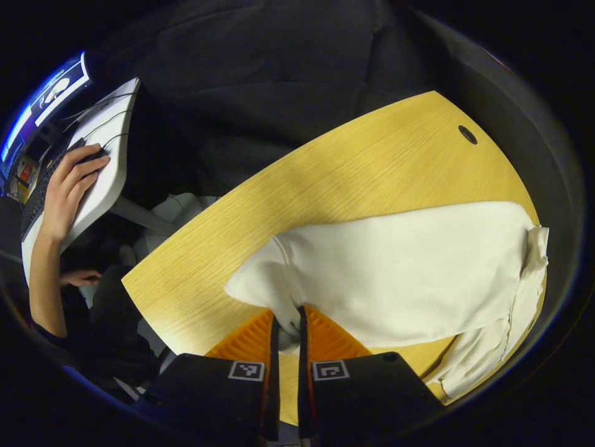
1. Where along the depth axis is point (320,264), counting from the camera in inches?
6.4
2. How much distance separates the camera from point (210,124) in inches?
23.8
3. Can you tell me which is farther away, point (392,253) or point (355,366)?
point (392,253)
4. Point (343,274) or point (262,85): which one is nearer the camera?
point (343,274)
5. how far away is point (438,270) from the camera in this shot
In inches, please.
6.8
